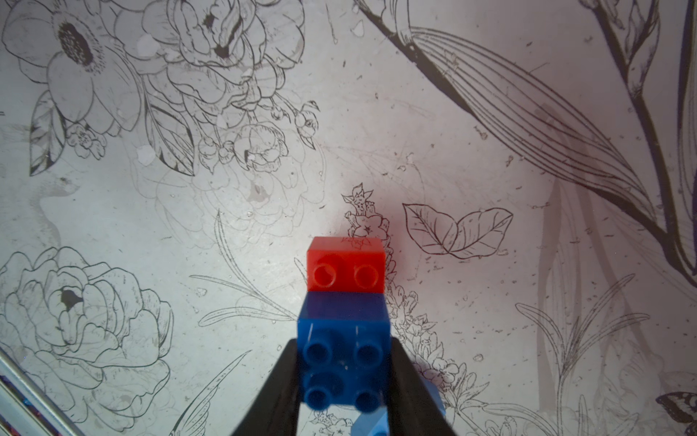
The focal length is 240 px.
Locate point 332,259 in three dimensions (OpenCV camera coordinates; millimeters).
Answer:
(-4, 18, 101)

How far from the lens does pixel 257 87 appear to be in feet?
0.46

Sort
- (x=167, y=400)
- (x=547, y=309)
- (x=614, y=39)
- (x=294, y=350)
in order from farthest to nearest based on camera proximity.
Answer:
1. (x=167, y=400)
2. (x=547, y=309)
3. (x=614, y=39)
4. (x=294, y=350)

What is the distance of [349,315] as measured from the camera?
0.277ft

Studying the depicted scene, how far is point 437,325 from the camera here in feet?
0.54

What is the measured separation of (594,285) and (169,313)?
0.920 ft

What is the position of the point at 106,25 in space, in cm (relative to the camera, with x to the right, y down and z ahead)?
(-13.4, -9.8, 13.7)

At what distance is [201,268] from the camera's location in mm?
162

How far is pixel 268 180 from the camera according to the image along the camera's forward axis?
0.491 feet

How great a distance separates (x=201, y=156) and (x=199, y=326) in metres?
0.11

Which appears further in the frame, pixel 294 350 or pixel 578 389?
pixel 578 389

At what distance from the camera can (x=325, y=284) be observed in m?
0.10

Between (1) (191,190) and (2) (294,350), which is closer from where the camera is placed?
(2) (294,350)

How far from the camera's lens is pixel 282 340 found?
16.9cm

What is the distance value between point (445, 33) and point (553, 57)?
60mm

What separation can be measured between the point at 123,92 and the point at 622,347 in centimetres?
34.9

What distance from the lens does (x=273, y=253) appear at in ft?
0.52

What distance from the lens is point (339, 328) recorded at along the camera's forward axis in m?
0.08

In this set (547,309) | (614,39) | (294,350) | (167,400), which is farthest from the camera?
(167,400)

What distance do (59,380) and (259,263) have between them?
0.18 metres

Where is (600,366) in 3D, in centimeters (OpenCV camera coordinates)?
(17.4, 9.6, 16.5)

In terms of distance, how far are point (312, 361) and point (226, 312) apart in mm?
112

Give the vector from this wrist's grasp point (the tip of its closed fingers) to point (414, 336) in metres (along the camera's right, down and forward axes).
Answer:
(0.048, 0.027, 0.070)

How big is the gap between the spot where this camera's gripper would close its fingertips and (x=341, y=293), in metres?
0.02

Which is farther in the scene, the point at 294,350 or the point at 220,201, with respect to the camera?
the point at 220,201

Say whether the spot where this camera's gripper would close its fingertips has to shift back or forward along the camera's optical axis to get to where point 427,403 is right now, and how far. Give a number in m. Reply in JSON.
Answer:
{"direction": "back", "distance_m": 0.031}

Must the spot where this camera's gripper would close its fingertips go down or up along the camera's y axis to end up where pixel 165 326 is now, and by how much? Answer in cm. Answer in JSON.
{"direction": "down", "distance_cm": 2.3}
